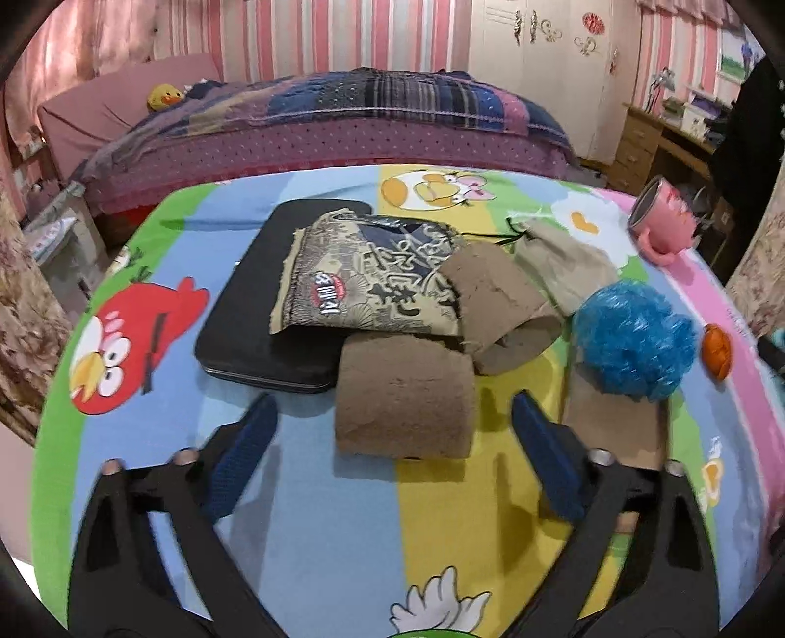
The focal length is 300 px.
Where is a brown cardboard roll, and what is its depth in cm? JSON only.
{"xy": [405, 393], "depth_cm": 11.3}
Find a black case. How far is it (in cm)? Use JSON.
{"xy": [238, 348], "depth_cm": 13.3}
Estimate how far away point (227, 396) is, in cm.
13.0
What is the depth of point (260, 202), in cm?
25.2
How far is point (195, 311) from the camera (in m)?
0.17
